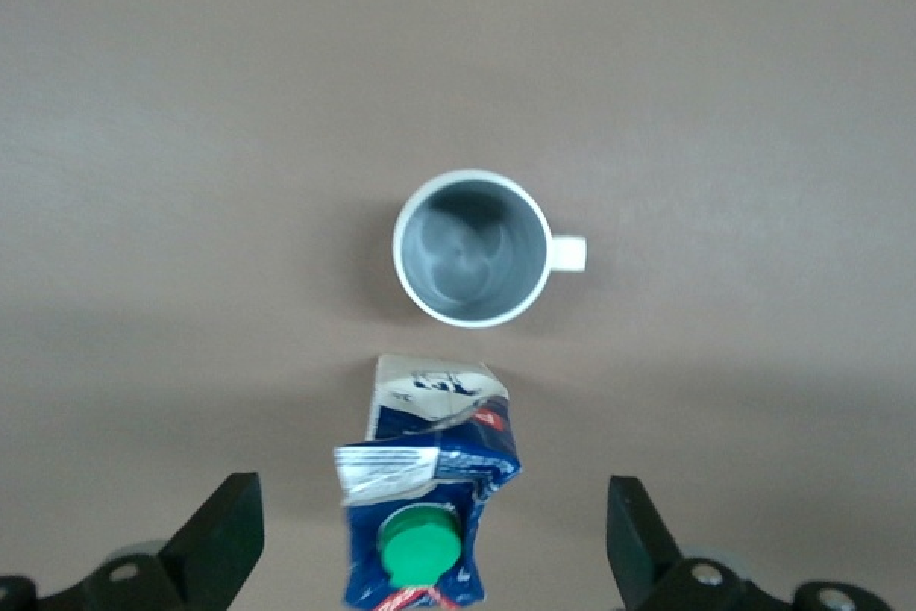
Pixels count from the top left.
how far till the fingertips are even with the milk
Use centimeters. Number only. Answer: 4.8
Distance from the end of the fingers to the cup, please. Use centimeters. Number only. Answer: 24.8
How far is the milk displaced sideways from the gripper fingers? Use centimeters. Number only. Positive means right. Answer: -0.7
